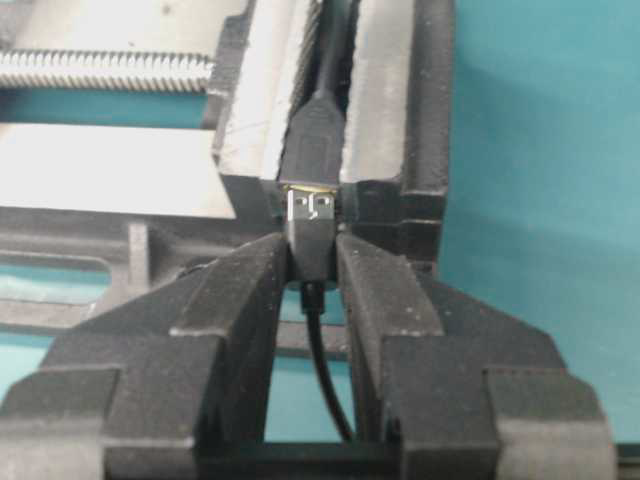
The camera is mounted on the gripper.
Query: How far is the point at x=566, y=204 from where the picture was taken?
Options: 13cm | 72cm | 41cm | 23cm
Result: 23cm
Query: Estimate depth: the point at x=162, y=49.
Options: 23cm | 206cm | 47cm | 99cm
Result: 23cm
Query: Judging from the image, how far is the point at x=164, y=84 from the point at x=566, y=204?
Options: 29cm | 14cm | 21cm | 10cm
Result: 14cm
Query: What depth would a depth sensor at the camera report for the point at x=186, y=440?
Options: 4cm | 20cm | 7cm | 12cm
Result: 7cm
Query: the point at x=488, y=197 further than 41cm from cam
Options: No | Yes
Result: No
